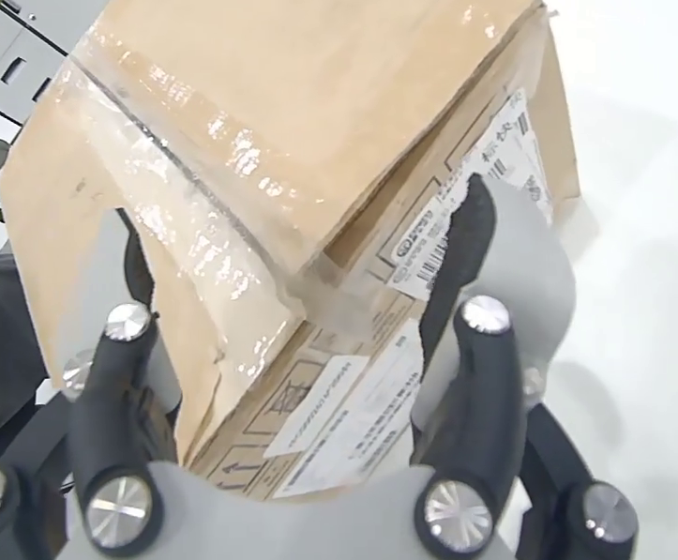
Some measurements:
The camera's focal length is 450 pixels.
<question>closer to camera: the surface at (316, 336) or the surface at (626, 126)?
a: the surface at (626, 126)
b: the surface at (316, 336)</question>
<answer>b: the surface at (316, 336)</answer>
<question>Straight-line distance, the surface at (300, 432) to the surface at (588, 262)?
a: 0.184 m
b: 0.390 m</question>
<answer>a: 0.184 m</answer>
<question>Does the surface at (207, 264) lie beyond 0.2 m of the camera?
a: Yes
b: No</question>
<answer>b: No</answer>
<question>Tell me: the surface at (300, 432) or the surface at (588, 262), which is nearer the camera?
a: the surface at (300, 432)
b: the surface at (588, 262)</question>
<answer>a: the surface at (300, 432)</answer>
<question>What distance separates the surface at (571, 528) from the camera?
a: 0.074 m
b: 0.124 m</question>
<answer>a: 0.074 m</answer>
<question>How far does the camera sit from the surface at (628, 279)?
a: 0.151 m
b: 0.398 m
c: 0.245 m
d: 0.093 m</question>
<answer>c: 0.245 m</answer>
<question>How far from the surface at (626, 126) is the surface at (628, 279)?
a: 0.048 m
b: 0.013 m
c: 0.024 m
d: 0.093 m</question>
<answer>d: 0.093 m</answer>
